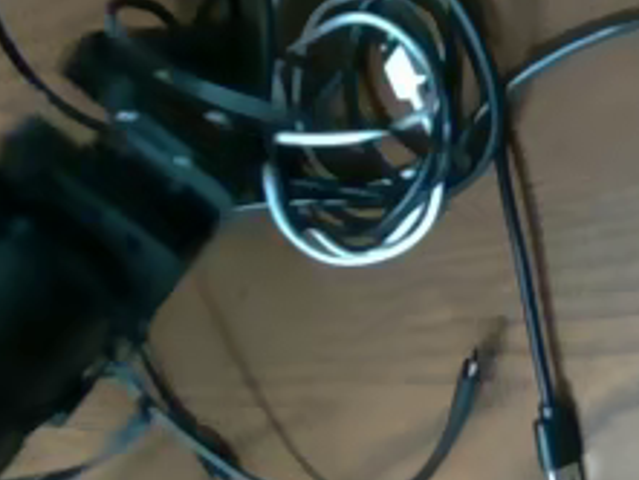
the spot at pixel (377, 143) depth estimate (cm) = 34.6
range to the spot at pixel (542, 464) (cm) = 31.8
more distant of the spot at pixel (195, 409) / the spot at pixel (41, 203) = spot at pixel (195, 409)
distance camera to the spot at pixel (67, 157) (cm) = 30.0
